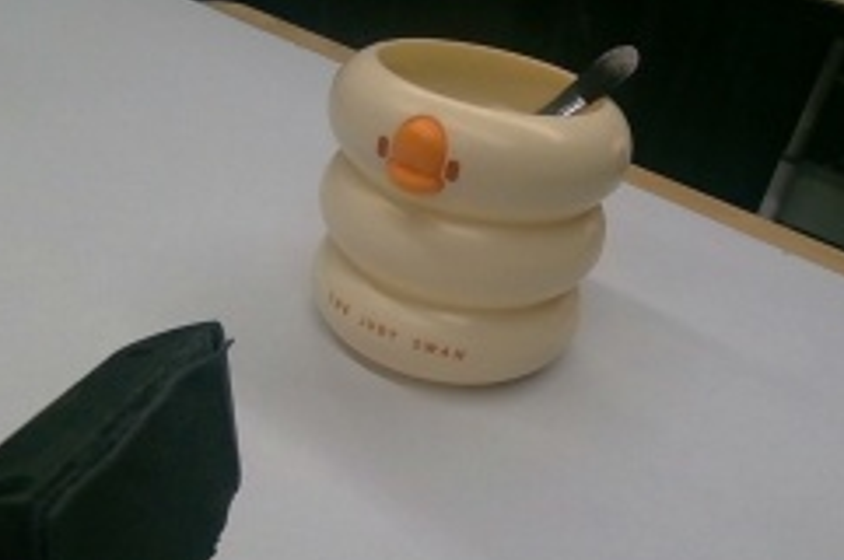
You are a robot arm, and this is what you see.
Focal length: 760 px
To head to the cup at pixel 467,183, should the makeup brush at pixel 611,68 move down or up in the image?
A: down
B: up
A: down

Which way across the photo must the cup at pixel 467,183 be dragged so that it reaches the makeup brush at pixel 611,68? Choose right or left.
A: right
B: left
A: right

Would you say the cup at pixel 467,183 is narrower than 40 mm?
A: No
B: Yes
A: No

